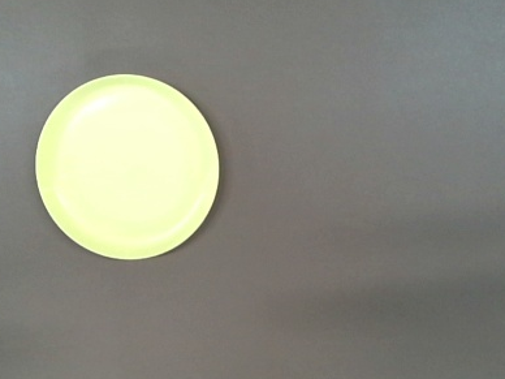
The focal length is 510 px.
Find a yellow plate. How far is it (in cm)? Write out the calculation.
Position in the image: (126, 154)
Endpoints: (127, 74), (127, 258)
Size in pixels = 258 − 74 = 184 px
Physical size ≈ 18.6 cm
Distance = focal length × physical size / size in pixels = 510 × 18.6 / 184 = 51.6 cm
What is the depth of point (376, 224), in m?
0.527
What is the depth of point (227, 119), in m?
0.511
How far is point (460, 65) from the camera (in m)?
0.491
